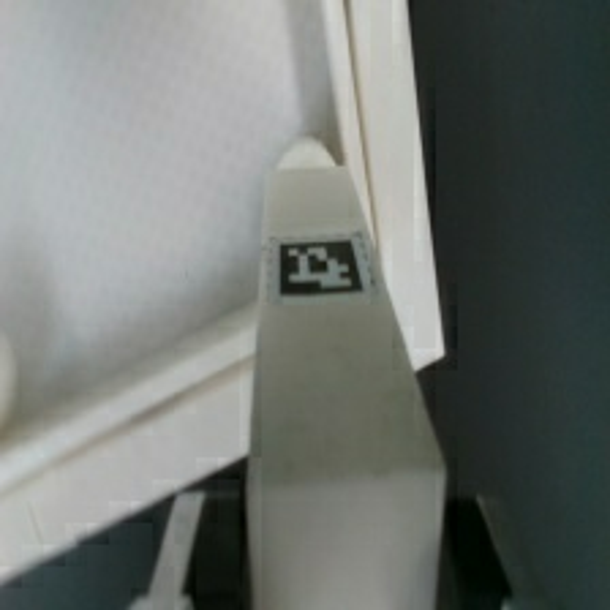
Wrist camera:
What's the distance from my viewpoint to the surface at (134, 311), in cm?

about 20.6 cm

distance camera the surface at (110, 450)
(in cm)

about 18.9 cm

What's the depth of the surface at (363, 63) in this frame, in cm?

about 16.8 cm

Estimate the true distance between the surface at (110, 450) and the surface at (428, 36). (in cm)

about 17.6 cm

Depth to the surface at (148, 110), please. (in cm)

about 19.3 cm

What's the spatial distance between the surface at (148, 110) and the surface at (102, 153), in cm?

about 2.4 cm

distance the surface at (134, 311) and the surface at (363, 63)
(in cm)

about 12.4 cm

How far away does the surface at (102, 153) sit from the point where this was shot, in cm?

about 19.5 cm

